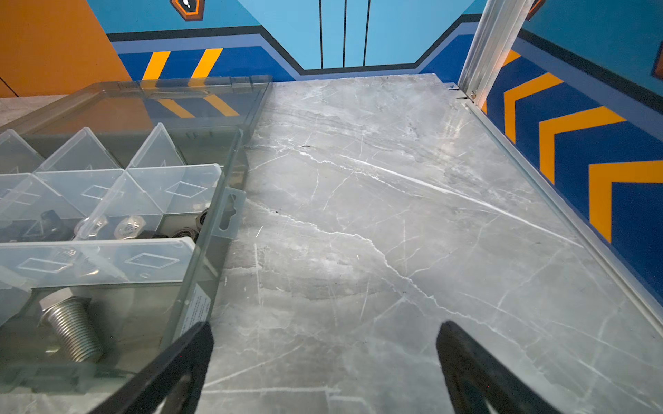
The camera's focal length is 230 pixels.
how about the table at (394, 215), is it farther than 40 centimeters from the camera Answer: no
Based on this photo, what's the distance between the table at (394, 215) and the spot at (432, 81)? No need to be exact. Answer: 29 centimeters
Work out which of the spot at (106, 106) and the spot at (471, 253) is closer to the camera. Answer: the spot at (471, 253)
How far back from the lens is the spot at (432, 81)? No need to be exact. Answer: 39 centimeters
